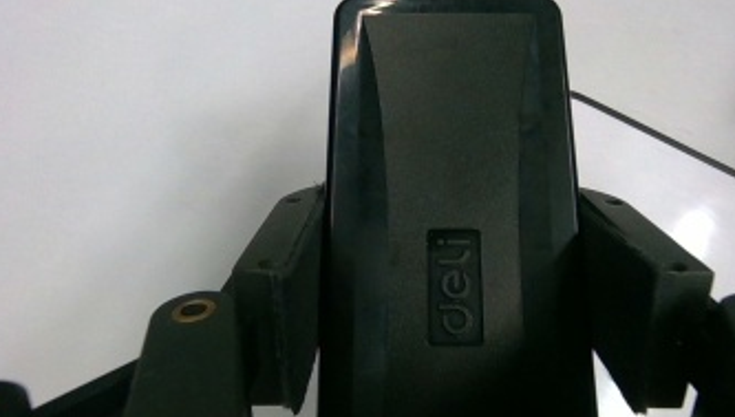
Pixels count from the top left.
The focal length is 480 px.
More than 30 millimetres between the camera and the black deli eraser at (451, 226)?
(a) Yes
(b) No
a
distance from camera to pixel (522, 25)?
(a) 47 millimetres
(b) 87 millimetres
b
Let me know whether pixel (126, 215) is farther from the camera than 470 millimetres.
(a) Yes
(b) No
b
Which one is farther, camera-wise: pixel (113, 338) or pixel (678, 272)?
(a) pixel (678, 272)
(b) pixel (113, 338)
b
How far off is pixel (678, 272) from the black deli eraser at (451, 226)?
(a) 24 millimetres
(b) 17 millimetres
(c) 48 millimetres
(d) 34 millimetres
d
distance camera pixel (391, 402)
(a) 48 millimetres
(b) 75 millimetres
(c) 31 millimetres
b
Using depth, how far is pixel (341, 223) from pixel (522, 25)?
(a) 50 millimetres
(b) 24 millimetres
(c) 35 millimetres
a
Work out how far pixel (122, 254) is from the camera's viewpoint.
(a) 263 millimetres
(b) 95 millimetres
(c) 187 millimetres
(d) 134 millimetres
c
